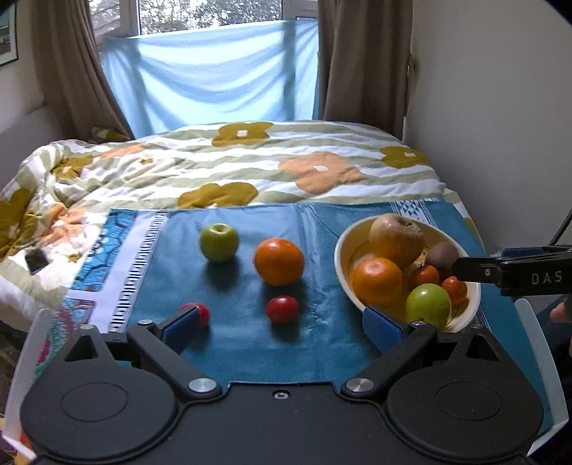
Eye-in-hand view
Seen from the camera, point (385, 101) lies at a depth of 128.0 cm.
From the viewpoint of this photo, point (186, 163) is 98.4 cm away.
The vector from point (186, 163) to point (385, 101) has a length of 113.8 cm.
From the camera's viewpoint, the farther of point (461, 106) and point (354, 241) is point (461, 106).
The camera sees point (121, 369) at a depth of 6.1 cm.
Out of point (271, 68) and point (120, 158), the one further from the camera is point (271, 68).
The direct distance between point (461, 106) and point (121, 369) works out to 126.6 cm.
